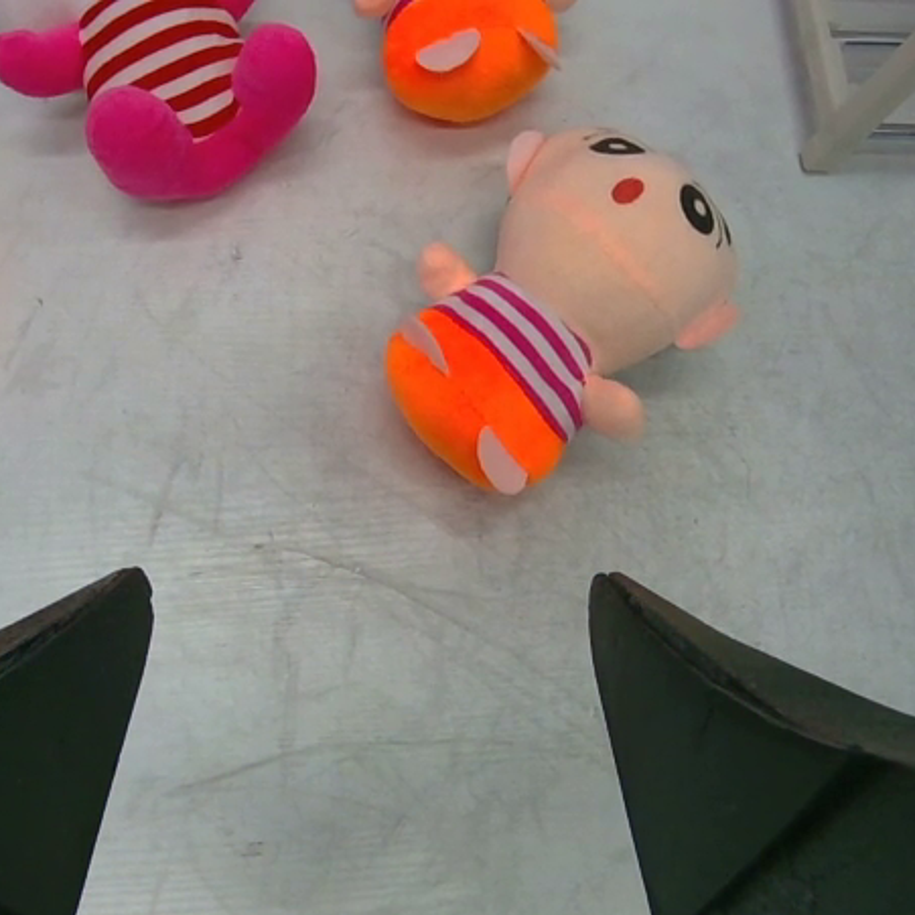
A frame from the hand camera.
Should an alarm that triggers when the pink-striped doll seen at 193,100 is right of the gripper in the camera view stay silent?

yes

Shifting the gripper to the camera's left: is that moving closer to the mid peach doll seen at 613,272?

no

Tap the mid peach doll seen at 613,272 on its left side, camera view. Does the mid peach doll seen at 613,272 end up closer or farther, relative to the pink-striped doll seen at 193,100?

farther

